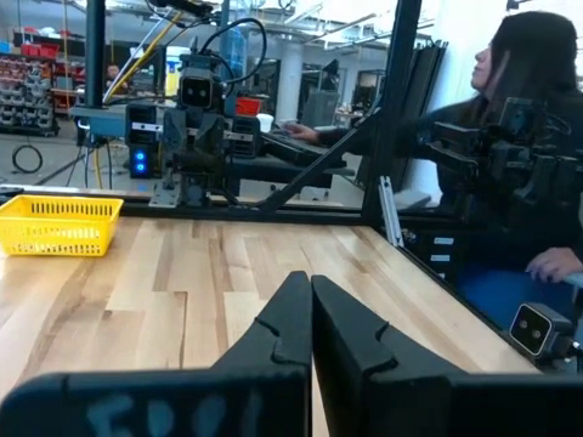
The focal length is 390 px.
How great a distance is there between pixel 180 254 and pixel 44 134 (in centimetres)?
368.5

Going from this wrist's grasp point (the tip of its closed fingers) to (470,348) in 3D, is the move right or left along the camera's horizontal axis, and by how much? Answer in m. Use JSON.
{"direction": "right", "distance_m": 0.148}

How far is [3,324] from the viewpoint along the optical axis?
0.290 m

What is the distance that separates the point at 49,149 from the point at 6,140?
53.1 centimetres

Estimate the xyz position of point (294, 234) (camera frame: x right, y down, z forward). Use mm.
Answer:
(3, 21, 497)

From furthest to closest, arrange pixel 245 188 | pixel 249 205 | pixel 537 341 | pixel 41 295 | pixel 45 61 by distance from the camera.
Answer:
pixel 45 61
pixel 245 188
pixel 249 205
pixel 537 341
pixel 41 295

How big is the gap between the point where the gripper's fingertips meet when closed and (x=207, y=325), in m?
0.237

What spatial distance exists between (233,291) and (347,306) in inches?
11.74

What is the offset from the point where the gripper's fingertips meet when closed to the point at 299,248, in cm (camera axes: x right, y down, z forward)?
(0.2, 1.5, 35.8)

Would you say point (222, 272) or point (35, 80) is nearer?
point (222, 272)

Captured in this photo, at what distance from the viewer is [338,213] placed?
615 millimetres

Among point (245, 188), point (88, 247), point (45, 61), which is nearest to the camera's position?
point (88, 247)

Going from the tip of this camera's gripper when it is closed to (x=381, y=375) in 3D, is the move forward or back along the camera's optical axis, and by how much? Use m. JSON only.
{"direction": "back", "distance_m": 0.052}

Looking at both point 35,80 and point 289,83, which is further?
point 35,80

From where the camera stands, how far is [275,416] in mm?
36

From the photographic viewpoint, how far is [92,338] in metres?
0.292

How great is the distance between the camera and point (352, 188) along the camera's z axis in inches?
27.76

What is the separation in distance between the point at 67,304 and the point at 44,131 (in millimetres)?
3712

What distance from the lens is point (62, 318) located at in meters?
0.306

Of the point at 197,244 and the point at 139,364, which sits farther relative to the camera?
the point at 197,244

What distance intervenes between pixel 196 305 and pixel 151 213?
0.698 ft

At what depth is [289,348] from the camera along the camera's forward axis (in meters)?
0.065

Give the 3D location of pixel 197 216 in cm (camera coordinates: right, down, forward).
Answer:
(-12.5, -0.2, 51.8)

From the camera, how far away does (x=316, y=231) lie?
0.519 meters

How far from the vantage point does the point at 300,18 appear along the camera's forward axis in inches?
109.50

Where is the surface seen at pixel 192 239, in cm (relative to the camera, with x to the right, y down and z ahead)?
(-11.5, 2.5, 45.2)

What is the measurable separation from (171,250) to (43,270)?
0.401 ft
